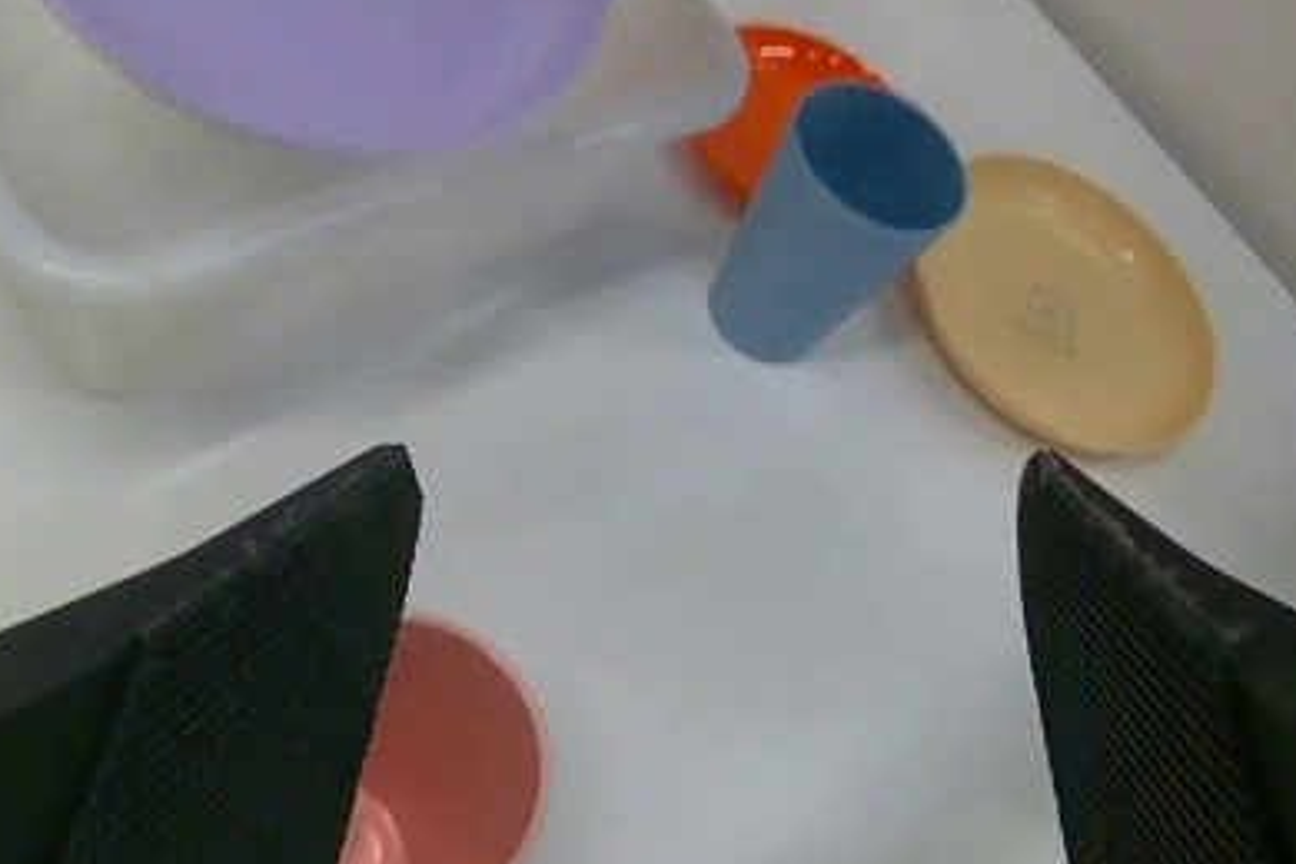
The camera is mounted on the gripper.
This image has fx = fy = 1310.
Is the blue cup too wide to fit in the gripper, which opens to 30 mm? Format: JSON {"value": true}
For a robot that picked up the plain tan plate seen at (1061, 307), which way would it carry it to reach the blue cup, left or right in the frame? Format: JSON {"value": "left"}
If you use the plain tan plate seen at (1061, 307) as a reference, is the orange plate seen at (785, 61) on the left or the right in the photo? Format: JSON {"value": "left"}
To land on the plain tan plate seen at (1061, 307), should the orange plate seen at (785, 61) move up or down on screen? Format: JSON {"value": "down"}
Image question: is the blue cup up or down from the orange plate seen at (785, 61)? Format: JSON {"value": "down"}
